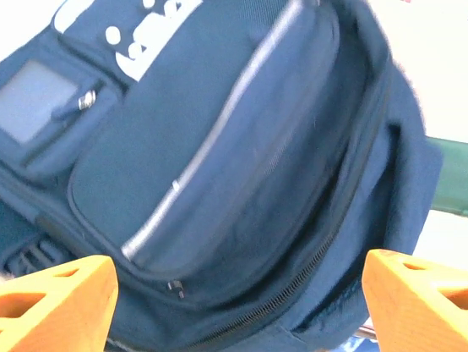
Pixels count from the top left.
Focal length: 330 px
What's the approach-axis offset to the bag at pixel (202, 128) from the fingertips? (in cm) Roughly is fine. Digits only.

17

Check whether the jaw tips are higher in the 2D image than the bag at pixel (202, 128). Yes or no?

no

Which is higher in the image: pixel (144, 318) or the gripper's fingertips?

the gripper's fingertips

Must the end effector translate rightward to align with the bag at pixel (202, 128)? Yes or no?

no

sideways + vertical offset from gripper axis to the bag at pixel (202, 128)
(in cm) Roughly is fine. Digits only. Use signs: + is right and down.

-3, 3

